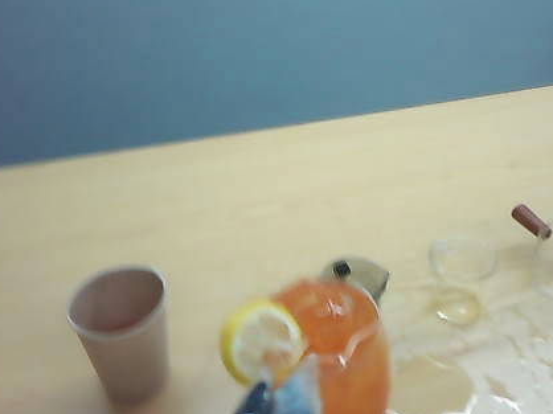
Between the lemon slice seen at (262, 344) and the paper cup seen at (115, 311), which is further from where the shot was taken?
The paper cup
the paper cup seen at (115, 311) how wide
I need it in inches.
2.5 inches
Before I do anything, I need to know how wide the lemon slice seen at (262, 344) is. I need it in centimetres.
4.1 centimetres
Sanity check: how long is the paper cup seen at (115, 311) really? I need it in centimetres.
10.5 centimetres
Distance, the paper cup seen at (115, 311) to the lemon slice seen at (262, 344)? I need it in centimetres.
25.5 centimetres
